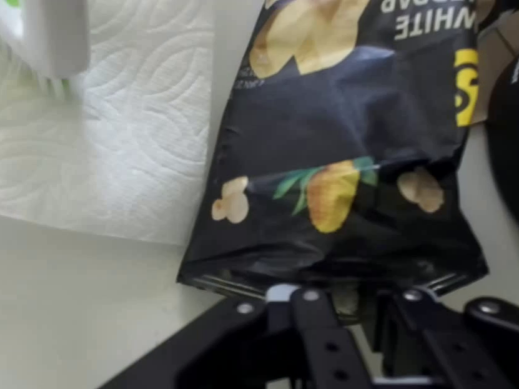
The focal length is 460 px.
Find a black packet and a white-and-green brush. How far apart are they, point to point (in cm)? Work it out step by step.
Black packet: at (331, 206), depth ≈ 13.0 cm
White-and-green brush: at (39, 27), depth ≈ 14.4 cm
Difference across the image ≈ 10.6 cm
Depth difference = 14.4 − 13.0 = 1.4 cm
Total distance = √(difference across the image² + depth difference²) = √(10.6² + 1.4²) = 10.7 cm
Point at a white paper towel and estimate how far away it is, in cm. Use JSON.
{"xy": [87, 164], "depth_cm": 17.2}
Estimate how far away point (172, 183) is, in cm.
18.0
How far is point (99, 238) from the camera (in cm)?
17.4
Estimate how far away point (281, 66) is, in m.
0.143
